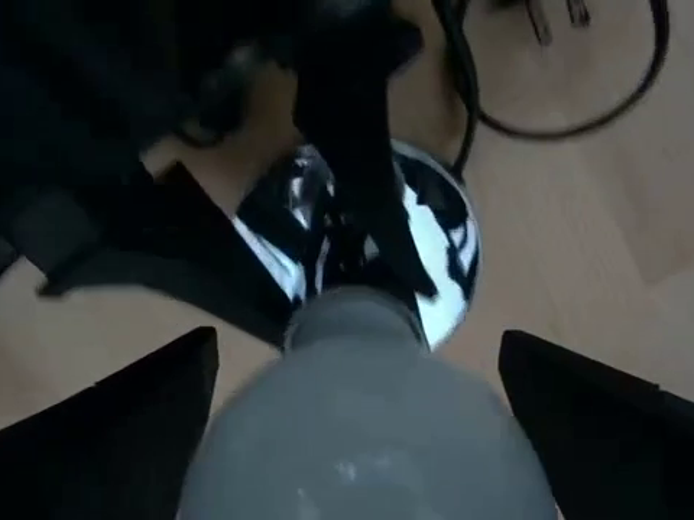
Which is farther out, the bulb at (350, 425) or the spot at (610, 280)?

Probably the spot at (610, 280).

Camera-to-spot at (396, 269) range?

14.6 centimetres, roughly.

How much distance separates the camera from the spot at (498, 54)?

Its depth is about 18.1 centimetres.

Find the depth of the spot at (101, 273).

The depth is 11.4 centimetres.

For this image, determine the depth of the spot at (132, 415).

It's roughly 6.6 centimetres from the lens.

